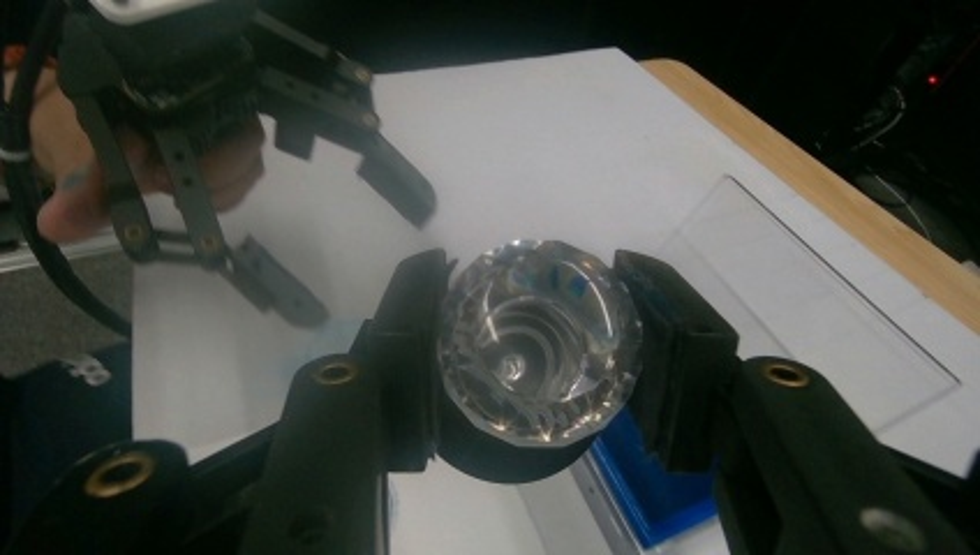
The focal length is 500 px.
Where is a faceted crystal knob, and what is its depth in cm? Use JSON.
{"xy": [539, 331], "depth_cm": 8.7}
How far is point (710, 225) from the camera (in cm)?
27.9
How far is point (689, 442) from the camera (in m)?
0.079
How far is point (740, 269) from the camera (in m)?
0.273
